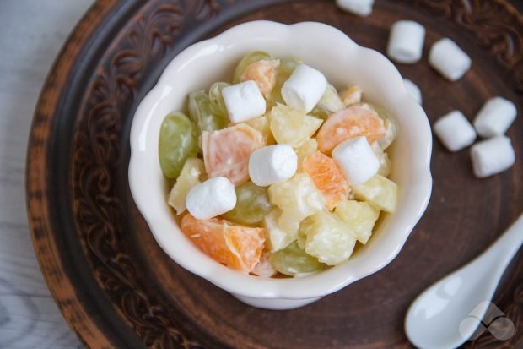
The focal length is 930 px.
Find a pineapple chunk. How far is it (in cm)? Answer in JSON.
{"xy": [296, 200], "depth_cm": 33.6}
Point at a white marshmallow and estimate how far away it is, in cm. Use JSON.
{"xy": [211, 198], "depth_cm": 33.8}
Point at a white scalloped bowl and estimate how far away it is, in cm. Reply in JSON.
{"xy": [339, 74], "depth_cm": 38.4}
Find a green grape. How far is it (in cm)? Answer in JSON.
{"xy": [176, 144], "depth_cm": 36.3}
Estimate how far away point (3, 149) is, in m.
0.437
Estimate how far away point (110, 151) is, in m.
0.412
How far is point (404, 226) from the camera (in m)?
0.350
